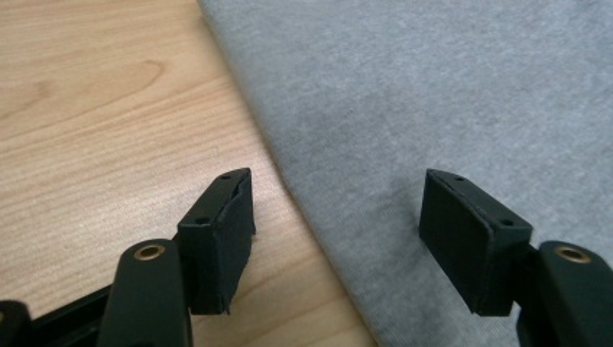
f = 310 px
The camera is separated from pixel (406, 161) by 0.108 meters.
Looking through the camera, pixel (138, 123) is about 0.118 meters away.
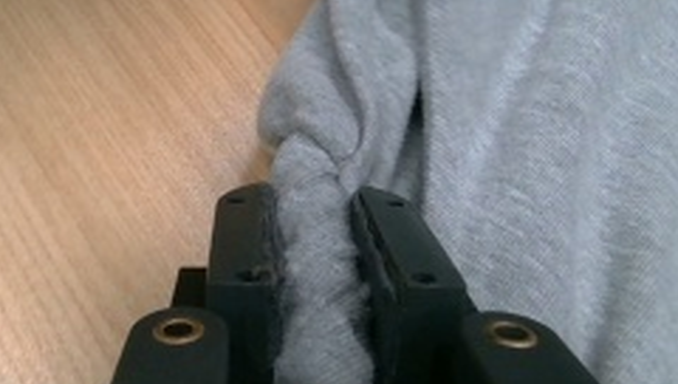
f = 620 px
The camera is separated from pixel (244, 348) by 0.081 meters.
Looking through the camera, pixel (470, 230) is about 0.122 meters away.
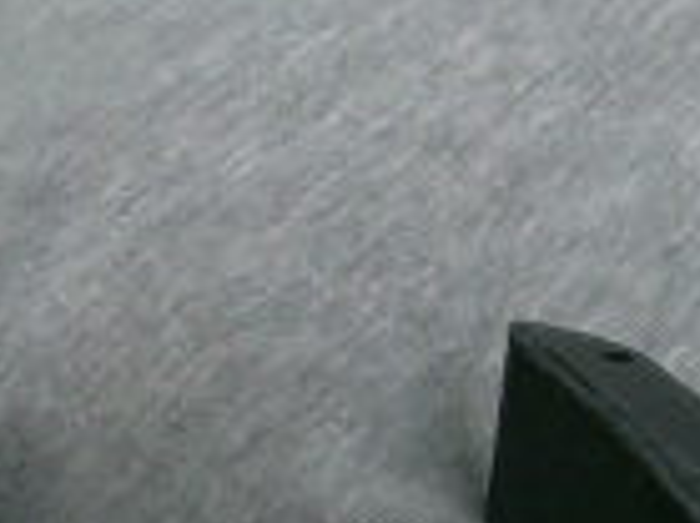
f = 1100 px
The camera is separated from pixel (138, 520) by 0.089 meters.
Looking through the camera, pixel (687, 208) is about 0.116 meters away.
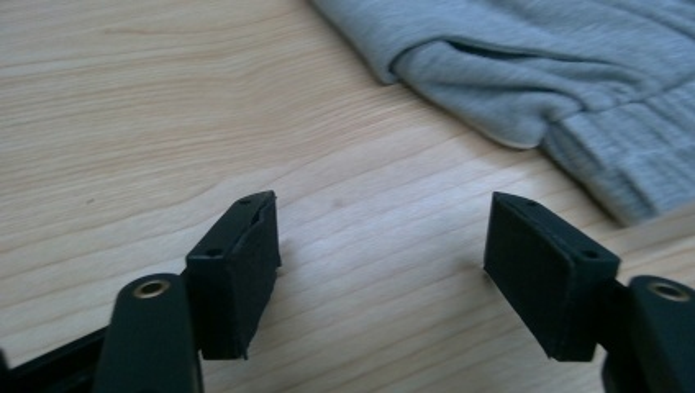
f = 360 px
The camera is separated from pixel (351, 220) by 0.115 meters.
Looking through the camera, pixel (504, 144) is about 0.131 meters away.
